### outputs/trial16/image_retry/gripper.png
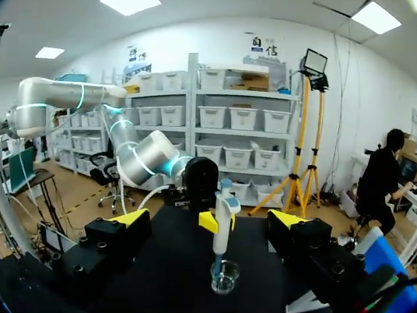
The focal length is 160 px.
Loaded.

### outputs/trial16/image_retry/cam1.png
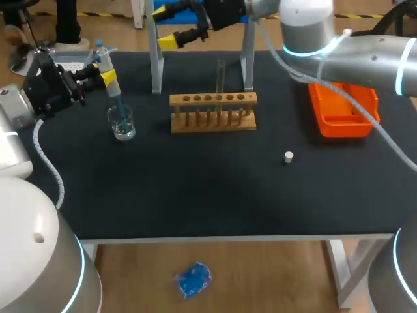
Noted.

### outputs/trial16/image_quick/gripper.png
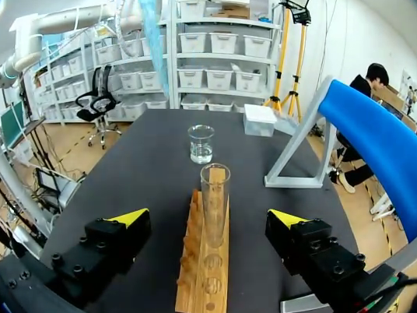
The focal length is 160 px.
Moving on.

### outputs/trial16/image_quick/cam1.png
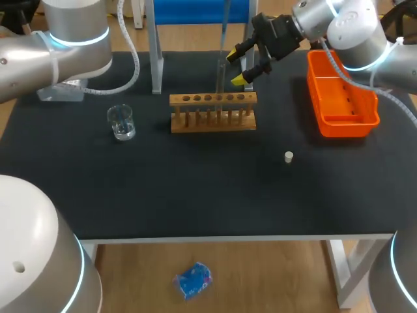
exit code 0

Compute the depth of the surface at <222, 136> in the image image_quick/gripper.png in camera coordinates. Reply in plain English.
0.54 m from the camera.
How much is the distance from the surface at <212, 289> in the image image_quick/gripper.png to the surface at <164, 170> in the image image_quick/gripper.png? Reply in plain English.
About 0.32 m, straight-line.
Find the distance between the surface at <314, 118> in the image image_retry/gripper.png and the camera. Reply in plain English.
About 1.85 m.
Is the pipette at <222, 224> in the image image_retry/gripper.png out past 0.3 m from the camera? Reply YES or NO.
NO
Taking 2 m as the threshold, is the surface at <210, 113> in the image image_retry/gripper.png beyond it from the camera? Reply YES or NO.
NO
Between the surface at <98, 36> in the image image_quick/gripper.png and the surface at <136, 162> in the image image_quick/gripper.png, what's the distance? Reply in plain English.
Around 2.31 m, point to point.
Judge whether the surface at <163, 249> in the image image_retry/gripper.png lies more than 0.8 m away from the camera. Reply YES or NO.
NO
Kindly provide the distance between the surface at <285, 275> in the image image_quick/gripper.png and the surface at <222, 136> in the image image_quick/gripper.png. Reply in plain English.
Somewhere around 0.44 m.
